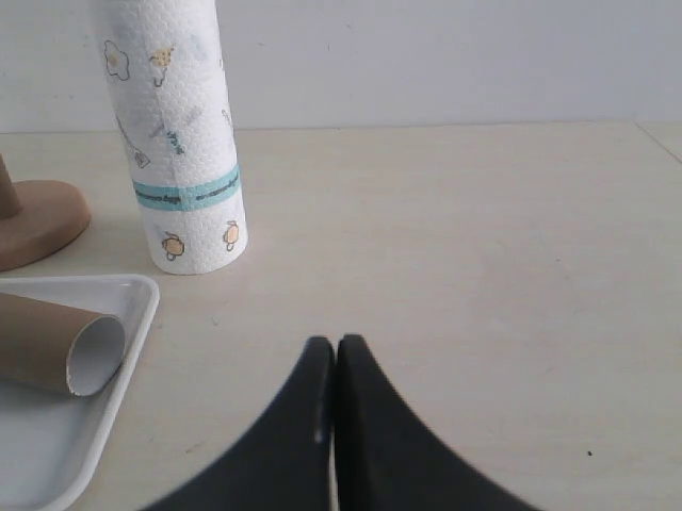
- How much left-right adjustment before the fingers are lined up with the roll at pixel (160, 45), in cm? Positive means right.
= -10.9
- What is the up/down distance the TCP must travel in the tool frame to align with the roll at pixel (160, 45), in cm? Use signs: + is down.
= -6.7
- Distance from the jaw tips to the roll at pixel (160, 45) along the approach axis, in cm?
= 25.4
- How far is the brown cardboard tube at pixel (58, 348) from where the picture was taken, in cm?
= 30.5
